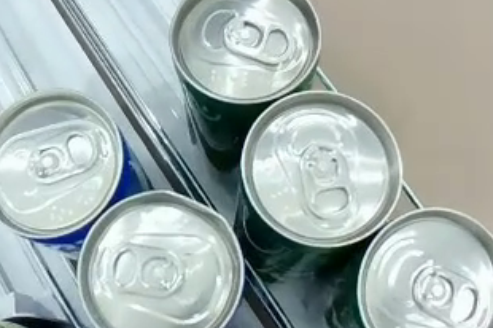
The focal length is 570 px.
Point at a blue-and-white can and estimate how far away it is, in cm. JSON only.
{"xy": [59, 163], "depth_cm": 18.7}
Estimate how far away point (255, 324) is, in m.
0.300
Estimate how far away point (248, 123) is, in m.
0.203
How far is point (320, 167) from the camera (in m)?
0.178
